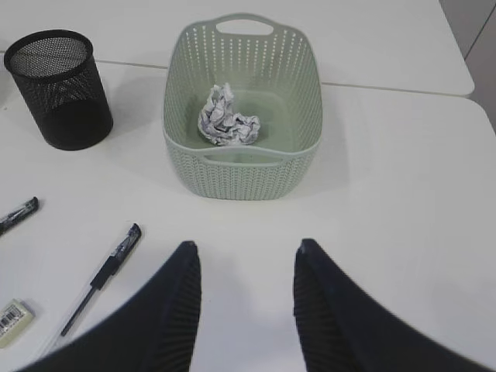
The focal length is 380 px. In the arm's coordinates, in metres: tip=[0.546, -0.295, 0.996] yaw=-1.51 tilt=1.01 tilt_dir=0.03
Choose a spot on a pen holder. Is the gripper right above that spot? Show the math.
Pen holder: pixel (50, 63)
Going straight down, the gripper lands at: (230, 355)
Offset right in the image ≈ -0.205 m
Offset up in the image ≈ 0.297 m
Image right, in the arm's axes = (cos(yaw), sin(yaw)) = (cos(-1.51), sin(-1.51)) = (0.061, -0.998)
Image up, in the arm's axes = (-sin(yaw), cos(yaw)) = (0.998, 0.061)
Move = offset right * image right + offset up * image up = -0.205 * (0.061, -0.998) + 0.297 * (0.998, 0.061) = (0.284, 0.223) m
Goal = tip + move = (0.546, -0.295) + (0.284, 0.223) = (0.830, -0.072) m
Length of the move = sqrt(0.284^2 + 0.223^2) = 0.361 m
Lined up (within 0.02 m)? 0.361 >= 0.02, so no
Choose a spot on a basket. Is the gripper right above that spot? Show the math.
Basket: pixel (271, 73)
Going straight down, the gripper lands at: (230, 355)
Offset right in the image ≈ 0.050 m
Offset up in the image ≈ 0.333 m
Image right, in the arm's axes = (cos(yaw), sin(yaw)) = (cos(-1.51), sin(-1.51)) = (0.061, -0.998)
Image up, in the arm's axes = (-sin(yaw), cos(yaw)) = (0.998, 0.061)
Move = offset right * image right + offset up * image up = 0.050 * (0.061, -0.998) + 0.333 * (0.998, 0.061) = (0.335, -0.030) m
Goal = tip + move = (0.546, -0.295) + (0.335, -0.030) = (0.881, -0.325) m
Length of the move = sqrt(0.335^2 + (-0.030)^2) = 0.336 m
Lined up (within 0.02 m)? 0.336 >= 0.02, so no
